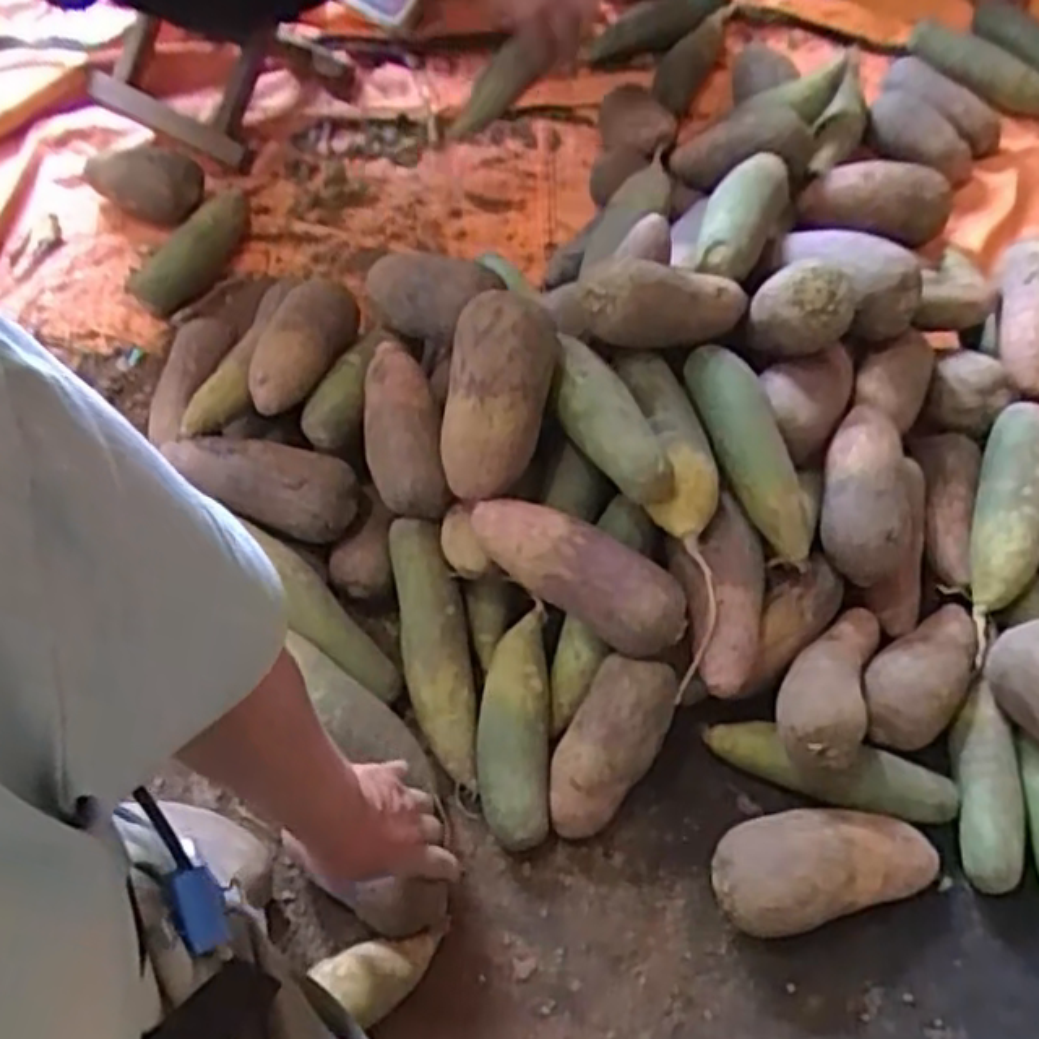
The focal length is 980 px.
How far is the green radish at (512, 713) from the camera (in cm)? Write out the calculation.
Edges: (523, 616), (523, 851)
Physical size ≈ 19.1 cm
Apparent size = 851 − 616 = 235 px
Distance = focal length × physical size ÷ apparent size = 980 × 19.1 ÷ 235 = 79.7 cm
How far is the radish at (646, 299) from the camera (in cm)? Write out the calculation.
Edges: (548, 293), (732, 329)
Physical size ≈ 15.7 cm
Apparent size = √((732 − 548)² + (329 − 293)²) = 187 px
Distance = focal length × physical size ÷ apparent size = 980 × 15.7 ÷ 187 = 82.3 cm
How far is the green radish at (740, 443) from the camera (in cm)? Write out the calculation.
Edges: (705, 345), (801, 569)
Physical size ≈ 20.0 cm
Apparent size = √((801 − 705)² + (569 − 345)²) = 244 px
Distance = focal length × physical size ÷ apparent size = 980 × 20.0 ÷ 244 = 80.3 cm
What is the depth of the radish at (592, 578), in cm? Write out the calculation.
Edges: (477, 503), (680, 640)
Physical size ≈ 19.1 cm
Apparent size = √((680 − 477)² + (640 − 503)²) = 245 px
Distance = focal length × physical size ÷ apparent size = 980 × 19.1 ÷ 245 = 76.4 cm
